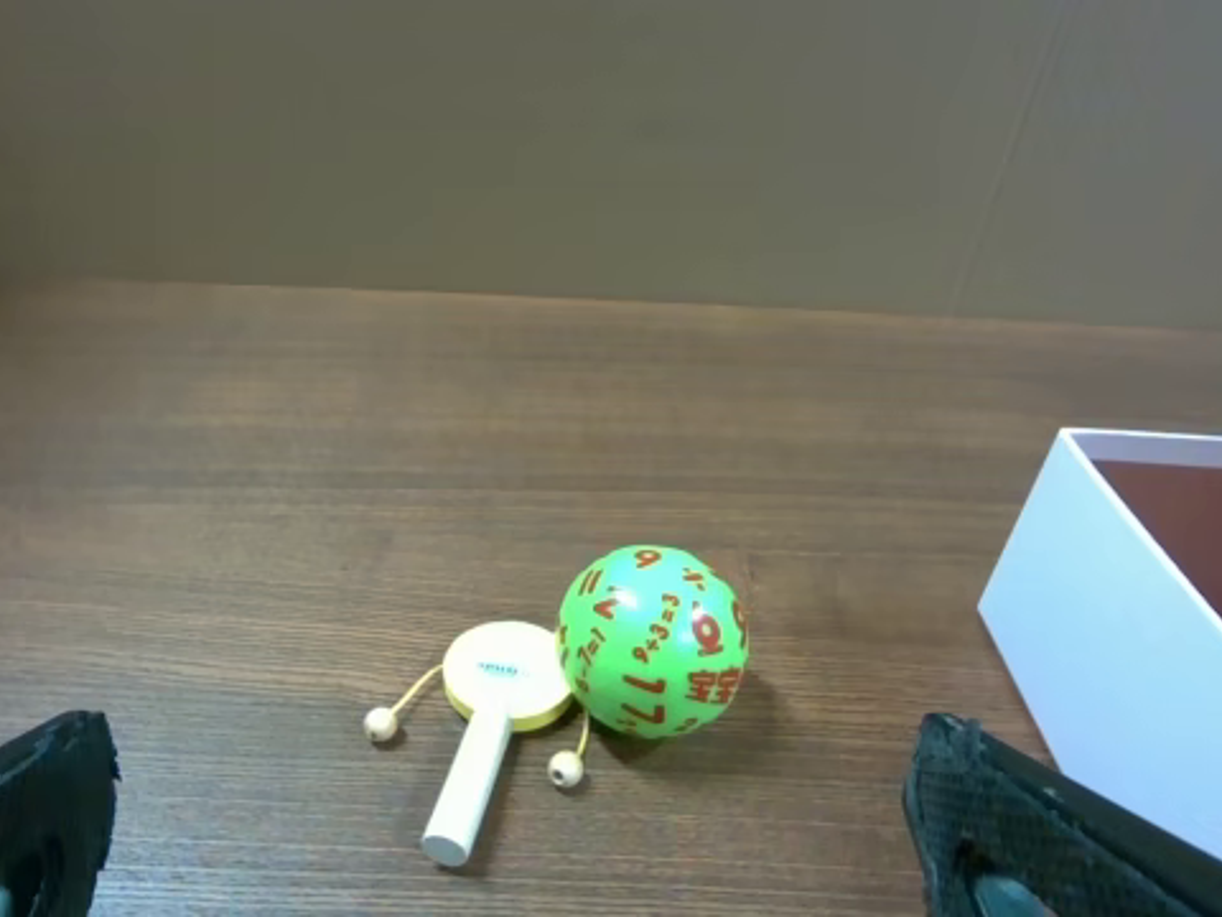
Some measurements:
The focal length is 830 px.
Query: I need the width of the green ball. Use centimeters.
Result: My estimate is 6.2 cm.
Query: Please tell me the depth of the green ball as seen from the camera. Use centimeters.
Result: It's roughly 26.2 cm from the lens.
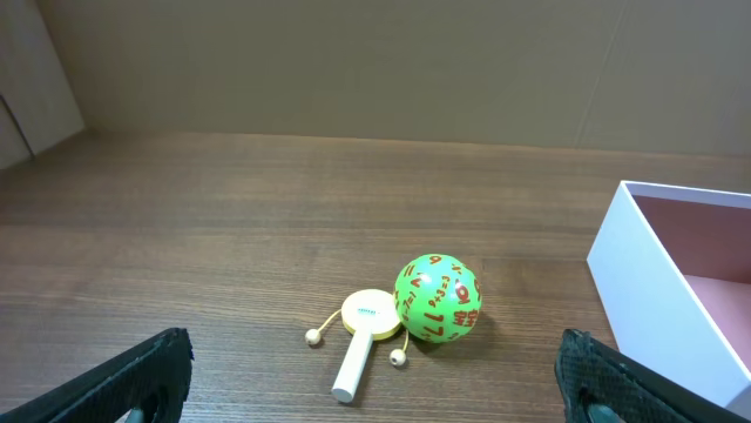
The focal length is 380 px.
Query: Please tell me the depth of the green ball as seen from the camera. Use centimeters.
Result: It's roughly 26.4 cm from the lens.
